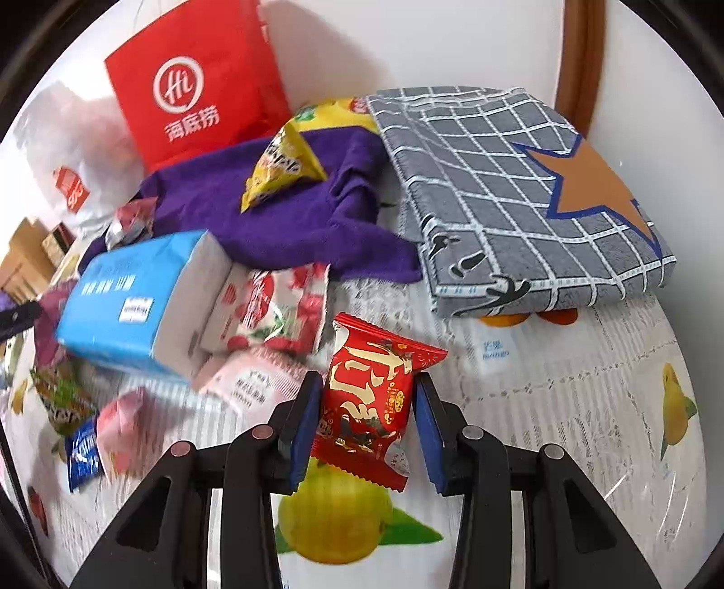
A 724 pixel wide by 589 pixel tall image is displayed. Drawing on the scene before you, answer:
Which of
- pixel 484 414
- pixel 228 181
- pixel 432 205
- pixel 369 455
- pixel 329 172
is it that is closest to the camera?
pixel 369 455

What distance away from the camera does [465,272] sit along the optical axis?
134 mm

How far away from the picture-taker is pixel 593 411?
115 mm

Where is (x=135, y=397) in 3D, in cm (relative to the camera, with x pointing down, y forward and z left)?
(6.1, 13.6, 16.1)

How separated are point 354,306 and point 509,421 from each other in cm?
11.2

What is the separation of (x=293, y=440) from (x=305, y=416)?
1.3 centimetres

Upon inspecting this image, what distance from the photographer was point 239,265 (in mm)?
176

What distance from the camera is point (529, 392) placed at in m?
0.13

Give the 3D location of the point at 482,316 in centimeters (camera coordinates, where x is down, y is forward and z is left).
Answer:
(0.5, 15.9, -6.9)

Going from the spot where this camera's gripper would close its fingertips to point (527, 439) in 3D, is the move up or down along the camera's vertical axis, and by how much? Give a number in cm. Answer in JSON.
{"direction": "down", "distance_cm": 3.1}

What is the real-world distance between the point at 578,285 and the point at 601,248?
6.7 centimetres

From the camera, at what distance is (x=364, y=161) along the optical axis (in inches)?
8.19

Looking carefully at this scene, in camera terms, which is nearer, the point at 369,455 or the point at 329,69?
the point at 369,455

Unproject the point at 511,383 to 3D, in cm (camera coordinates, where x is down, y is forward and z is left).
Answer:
(4.1, 13.4, -7.8)

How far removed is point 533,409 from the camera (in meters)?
0.12

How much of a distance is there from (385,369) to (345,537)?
0.276 feet

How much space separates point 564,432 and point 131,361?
23.9 cm

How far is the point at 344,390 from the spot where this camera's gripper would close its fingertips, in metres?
0.03

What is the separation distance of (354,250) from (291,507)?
0.486ft

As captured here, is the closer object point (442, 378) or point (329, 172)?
point (442, 378)

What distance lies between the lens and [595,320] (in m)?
0.15

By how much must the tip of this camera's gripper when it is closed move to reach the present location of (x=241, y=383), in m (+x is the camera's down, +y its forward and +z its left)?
(0.002, 0.001, 0.066)

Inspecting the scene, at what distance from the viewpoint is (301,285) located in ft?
0.53

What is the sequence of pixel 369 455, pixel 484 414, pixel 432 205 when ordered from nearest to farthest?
1. pixel 369 455
2. pixel 484 414
3. pixel 432 205

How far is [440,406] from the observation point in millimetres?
90

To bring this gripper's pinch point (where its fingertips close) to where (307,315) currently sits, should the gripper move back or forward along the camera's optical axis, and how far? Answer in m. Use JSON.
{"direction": "forward", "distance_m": 0.021}
